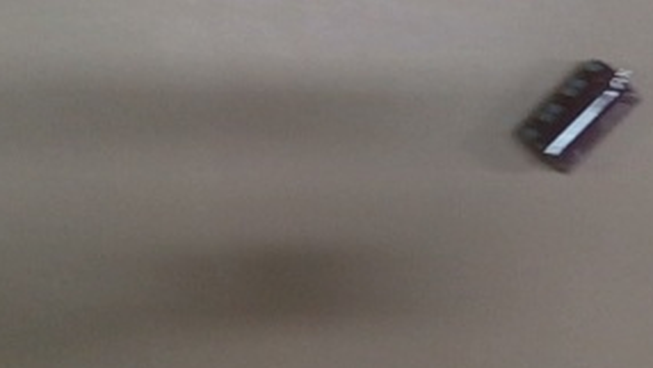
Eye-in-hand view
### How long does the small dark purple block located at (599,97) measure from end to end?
5.6 cm

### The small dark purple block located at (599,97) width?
3.1 cm

